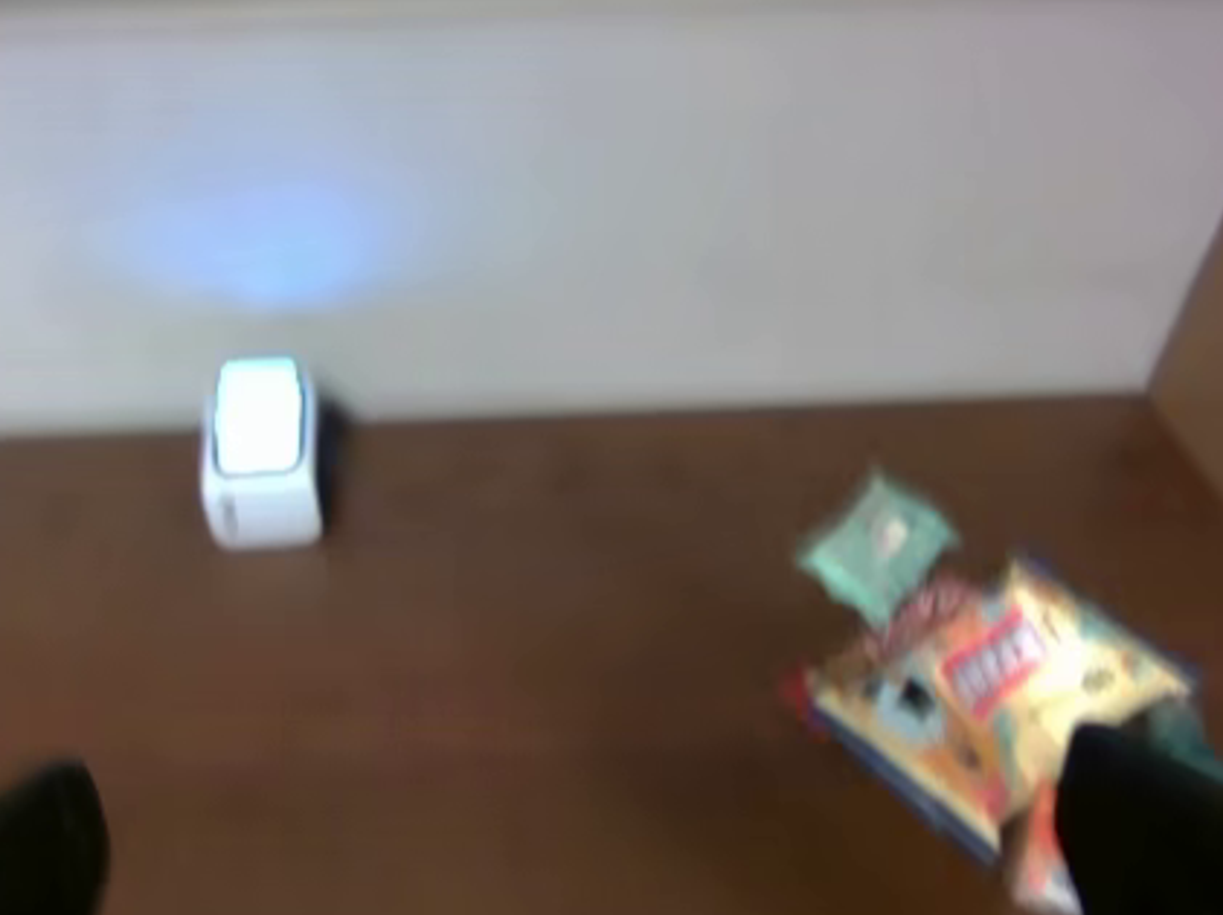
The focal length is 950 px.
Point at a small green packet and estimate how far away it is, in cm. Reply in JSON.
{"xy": [870, 559], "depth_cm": 70.0}
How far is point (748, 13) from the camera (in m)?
0.64
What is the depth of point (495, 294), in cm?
78.5
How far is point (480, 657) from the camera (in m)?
0.68
